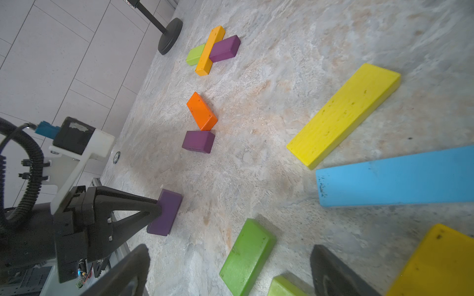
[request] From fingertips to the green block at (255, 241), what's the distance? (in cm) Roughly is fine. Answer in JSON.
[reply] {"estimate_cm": 7}
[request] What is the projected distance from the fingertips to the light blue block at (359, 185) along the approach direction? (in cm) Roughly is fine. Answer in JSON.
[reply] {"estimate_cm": 4}
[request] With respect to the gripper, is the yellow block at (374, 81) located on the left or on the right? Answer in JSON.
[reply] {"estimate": "right"}
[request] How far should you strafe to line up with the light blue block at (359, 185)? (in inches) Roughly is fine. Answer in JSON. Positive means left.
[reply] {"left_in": -4}
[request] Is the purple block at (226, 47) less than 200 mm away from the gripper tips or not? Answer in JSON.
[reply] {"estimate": false}
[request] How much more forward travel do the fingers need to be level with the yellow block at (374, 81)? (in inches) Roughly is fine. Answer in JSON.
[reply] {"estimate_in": 3}
